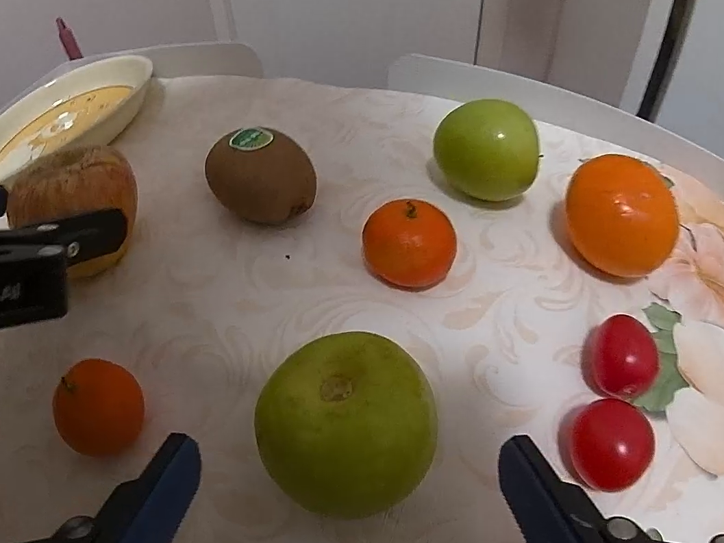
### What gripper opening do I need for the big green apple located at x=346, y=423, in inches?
About 1.9 in.

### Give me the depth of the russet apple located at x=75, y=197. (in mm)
145 mm, roughly.

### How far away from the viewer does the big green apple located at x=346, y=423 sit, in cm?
It's roughly 9.5 cm from the lens.

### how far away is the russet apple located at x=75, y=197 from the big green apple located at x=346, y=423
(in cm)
My estimate is 14.6 cm.

